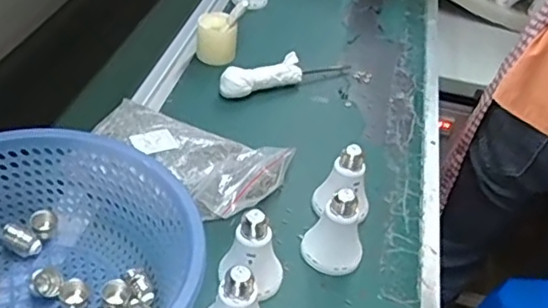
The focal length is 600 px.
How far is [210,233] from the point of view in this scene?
66.3 centimetres

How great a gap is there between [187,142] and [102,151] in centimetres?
14.3

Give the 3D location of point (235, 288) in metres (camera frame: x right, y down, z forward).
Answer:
(-0.033, 0.115, 0.516)

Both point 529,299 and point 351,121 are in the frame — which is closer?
point 351,121

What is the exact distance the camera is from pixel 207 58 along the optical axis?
3.036ft

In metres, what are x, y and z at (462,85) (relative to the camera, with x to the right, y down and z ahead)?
(0.341, -0.124, 1.094)

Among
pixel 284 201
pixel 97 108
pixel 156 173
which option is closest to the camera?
pixel 156 173

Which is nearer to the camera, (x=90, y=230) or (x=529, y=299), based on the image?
(x=90, y=230)

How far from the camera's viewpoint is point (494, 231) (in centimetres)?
103.4

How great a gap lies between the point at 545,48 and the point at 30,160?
667 millimetres

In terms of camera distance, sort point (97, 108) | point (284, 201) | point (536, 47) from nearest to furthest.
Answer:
1. point (284, 201)
2. point (536, 47)
3. point (97, 108)

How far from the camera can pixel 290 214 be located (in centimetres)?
69.8

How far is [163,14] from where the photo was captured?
1.37 metres

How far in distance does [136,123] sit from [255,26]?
53.4 cm

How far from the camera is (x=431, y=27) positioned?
43.96 inches

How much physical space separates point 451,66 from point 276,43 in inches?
13.40

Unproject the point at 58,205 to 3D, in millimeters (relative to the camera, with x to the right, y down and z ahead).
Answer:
(-227, 54, 627)

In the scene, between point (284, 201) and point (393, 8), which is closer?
point (284, 201)

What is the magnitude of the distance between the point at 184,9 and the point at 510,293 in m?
0.89

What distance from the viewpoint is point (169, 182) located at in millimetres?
579

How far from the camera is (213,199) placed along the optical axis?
0.67 m

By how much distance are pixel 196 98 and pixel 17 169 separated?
0.32 m

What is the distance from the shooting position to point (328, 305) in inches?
23.87
